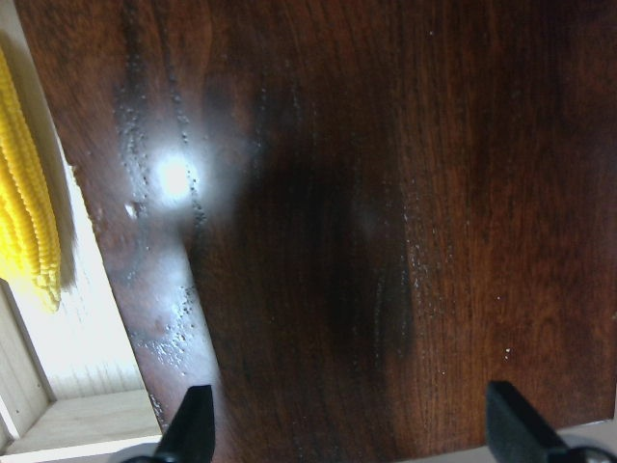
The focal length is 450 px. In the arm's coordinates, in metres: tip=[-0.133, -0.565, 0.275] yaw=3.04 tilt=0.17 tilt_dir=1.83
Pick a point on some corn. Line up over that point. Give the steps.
Corn: pixel (29, 231)
Where the gripper would land: (327, 307)
Offset right in the image ≈ -0.167 m
Offset up in the image ≈ 0.033 m
Image right, in the arm's axes = (cos(yaw), sin(yaw)) = (cos(3.04), sin(3.04)) = (-0.995, 0.101)
Image up, in the arm's axes = (-sin(yaw), cos(yaw)) = (-0.101, -0.995)
Move = offset right · image right + offset up · image up = -0.167 · (-0.995, 0.101) + 0.033 · (-0.101, -0.995) = (0.163, -0.050) m
Goal = tip + move = (-0.133, -0.565) + (0.163, -0.050) = (0.030, -0.615) m
Distance to move = √(0.163² + (-0.050)²) = 0.170 m
Lined up before the move (within 0.02 m)? 0.170 ≥ 0.02, so no
